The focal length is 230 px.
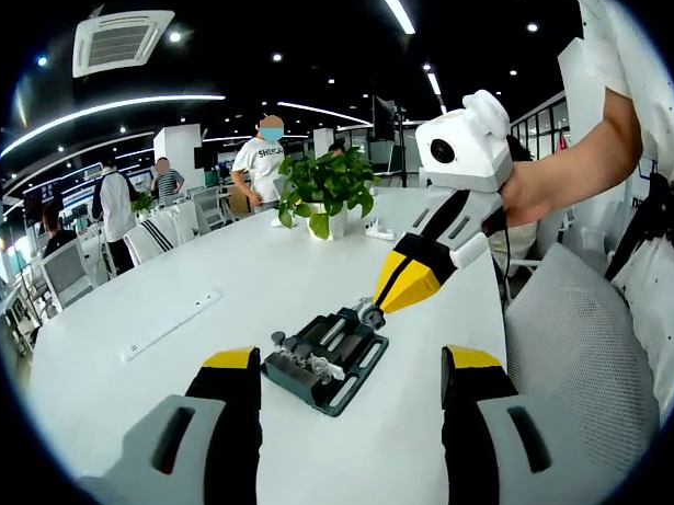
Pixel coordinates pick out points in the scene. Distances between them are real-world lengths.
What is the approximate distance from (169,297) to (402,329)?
0.572m

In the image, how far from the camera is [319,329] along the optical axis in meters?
0.340

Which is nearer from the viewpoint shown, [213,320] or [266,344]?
[266,344]

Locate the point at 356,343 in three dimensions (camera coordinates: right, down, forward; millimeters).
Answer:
(27, 127, 303)

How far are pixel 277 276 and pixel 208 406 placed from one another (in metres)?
0.522

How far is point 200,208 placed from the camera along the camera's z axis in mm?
1055

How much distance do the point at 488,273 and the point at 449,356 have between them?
0.506 metres

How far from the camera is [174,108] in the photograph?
3.163 meters

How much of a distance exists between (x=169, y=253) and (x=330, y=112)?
17.180 ft

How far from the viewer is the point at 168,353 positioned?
1.017 ft

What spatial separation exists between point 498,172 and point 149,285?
851 millimetres

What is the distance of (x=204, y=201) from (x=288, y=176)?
2615 mm

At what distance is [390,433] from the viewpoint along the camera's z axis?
19.3 cm

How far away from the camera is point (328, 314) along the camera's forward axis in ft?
1.352

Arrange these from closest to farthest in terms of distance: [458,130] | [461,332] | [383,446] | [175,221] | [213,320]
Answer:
[458,130] < [383,446] < [461,332] < [213,320] < [175,221]

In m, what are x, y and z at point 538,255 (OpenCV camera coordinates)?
(1.041, 0.020, 0.856)

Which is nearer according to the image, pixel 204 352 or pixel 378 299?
pixel 378 299

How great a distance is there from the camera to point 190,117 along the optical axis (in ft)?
12.596

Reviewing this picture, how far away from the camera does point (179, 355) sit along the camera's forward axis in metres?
0.309

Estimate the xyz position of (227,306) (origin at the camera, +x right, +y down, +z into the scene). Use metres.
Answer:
(-0.241, 0.117, 0.456)

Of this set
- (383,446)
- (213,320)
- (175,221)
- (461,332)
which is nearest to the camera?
(383,446)

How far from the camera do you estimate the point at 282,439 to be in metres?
0.192

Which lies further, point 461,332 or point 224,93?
point 224,93
